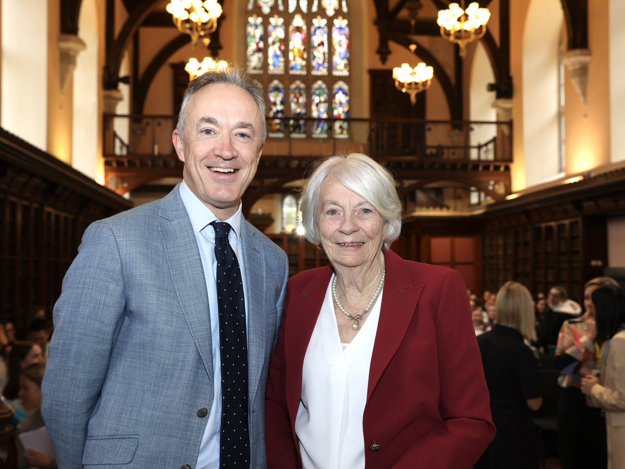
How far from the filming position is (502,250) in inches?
622

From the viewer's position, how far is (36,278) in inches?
386

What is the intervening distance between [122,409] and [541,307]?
9816mm

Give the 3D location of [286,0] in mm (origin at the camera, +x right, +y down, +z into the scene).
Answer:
(-819, -7431, 21103)

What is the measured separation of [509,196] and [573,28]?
4606mm

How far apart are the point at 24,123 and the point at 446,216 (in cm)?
1075

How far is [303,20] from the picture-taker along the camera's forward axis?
2117cm

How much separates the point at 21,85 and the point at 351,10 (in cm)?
1277

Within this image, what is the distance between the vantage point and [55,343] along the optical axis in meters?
1.64

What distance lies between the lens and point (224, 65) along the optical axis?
2.00 m

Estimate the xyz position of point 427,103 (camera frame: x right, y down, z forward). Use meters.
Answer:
(3.72, -4.24, 21.56)

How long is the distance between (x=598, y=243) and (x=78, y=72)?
11.3m

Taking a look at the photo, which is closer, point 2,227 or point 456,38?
point 2,227

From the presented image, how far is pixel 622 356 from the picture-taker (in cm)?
358

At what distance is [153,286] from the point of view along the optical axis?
1.72 metres

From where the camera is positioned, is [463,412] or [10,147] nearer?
[463,412]

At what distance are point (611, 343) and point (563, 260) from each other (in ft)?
31.1

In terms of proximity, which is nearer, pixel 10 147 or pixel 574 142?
pixel 10 147

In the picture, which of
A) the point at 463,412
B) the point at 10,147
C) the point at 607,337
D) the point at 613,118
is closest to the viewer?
the point at 463,412

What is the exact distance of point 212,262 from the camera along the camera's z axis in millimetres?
1895

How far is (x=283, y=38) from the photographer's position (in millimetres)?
21227

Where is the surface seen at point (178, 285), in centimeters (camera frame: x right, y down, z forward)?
(-35, 13, 175)

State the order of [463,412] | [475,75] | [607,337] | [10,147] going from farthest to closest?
1. [475,75]
2. [10,147]
3. [607,337]
4. [463,412]
